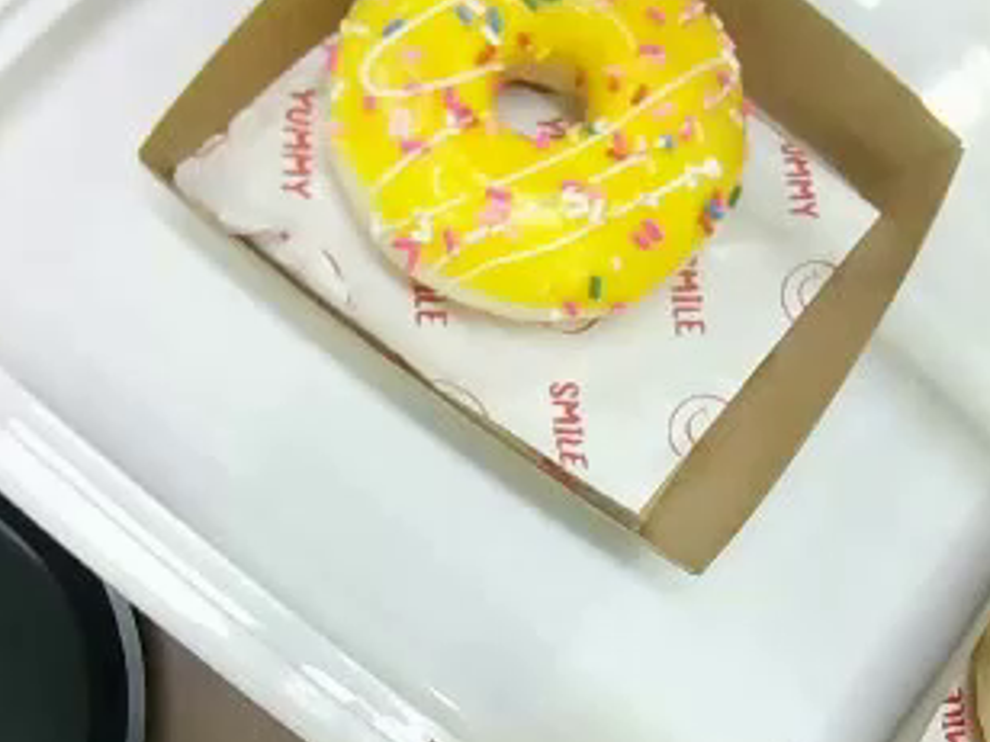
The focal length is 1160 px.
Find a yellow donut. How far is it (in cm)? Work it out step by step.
Location: (519, 226)
Edges: (332, 117), (740, 117)
Span in pixels = 740 - 332 = 408 px
Physical span ≈ 8.8 cm
Distance = focal length * physical span / span in pixels = 1160 * 8.8 / 408 = 25.0 cm
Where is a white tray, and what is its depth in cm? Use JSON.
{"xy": [361, 563], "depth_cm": 24.7}
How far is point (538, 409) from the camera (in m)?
0.26
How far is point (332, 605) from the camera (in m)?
0.24
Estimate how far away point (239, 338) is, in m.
0.25
